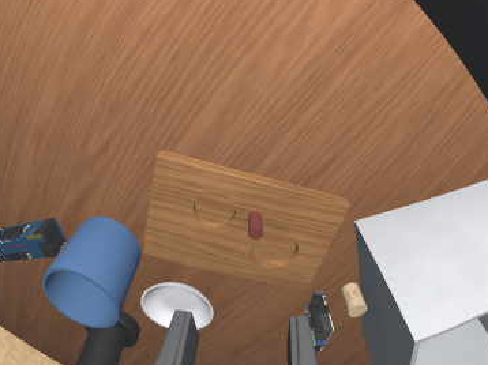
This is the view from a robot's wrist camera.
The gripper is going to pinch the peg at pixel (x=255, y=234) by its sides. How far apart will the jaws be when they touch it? 0.5 in
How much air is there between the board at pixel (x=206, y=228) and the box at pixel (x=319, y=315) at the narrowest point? 0.9 in
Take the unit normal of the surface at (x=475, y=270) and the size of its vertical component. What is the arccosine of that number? 90 deg
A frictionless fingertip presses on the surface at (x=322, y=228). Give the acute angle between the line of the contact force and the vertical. 0 deg
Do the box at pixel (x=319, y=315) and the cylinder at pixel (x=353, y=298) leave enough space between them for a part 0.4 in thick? yes
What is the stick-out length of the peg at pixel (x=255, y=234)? 1.1 in
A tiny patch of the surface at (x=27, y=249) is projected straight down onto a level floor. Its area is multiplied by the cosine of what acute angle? 0 deg
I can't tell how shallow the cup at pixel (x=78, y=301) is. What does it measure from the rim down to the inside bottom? 3.4 in
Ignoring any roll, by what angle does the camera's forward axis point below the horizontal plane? 64 deg
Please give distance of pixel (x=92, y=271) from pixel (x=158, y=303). 5.8 in
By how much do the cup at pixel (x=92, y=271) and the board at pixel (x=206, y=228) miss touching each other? 0.3 in
